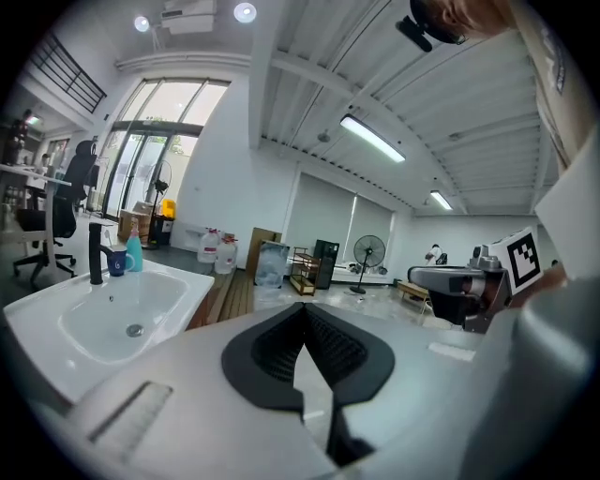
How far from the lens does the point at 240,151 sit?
250.9 centimetres

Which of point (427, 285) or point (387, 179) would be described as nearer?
point (427, 285)

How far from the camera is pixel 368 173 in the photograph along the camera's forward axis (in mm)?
3123

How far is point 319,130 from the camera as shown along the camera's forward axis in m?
2.071

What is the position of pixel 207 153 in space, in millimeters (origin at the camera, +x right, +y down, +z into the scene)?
(-1905, -1701, 2289)

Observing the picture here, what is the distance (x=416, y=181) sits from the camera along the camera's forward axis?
264.8 centimetres

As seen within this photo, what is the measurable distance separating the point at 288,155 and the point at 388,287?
4.794m

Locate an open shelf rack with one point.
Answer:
(305,272)

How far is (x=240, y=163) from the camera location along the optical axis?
254.3 centimetres

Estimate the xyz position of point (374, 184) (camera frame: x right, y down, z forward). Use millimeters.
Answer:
(2021, -1487, 3558)

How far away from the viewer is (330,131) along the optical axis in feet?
6.671

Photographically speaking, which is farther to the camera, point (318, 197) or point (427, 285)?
point (318, 197)

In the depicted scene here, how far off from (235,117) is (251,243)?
2795 millimetres

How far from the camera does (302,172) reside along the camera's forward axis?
306.7 centimetres

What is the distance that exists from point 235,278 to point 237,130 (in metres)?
2.976

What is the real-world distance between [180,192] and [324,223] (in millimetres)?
3212

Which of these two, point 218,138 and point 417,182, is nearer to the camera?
point 218,138

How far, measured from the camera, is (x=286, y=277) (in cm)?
304.1

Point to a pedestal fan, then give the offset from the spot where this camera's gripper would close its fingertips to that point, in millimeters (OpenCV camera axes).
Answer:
[369, 253], offset (1650, 346, 3140)
